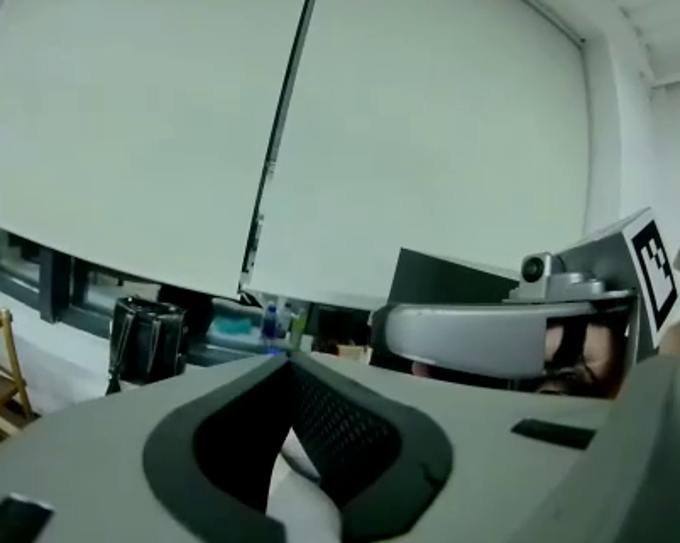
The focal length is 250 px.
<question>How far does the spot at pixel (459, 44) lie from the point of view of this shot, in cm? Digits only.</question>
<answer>78.1</answer>
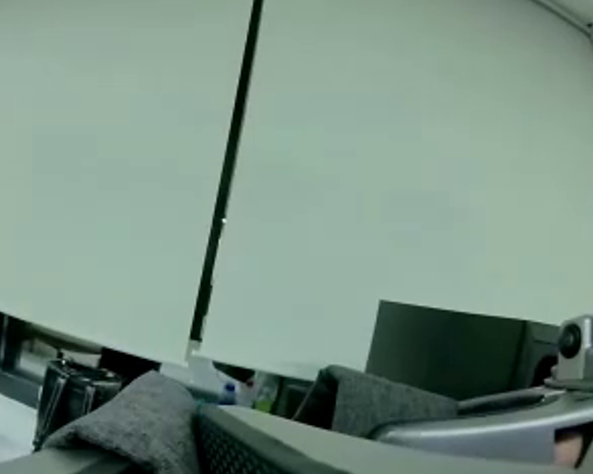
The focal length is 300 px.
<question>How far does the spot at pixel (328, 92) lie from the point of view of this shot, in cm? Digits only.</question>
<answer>92.6</answer>
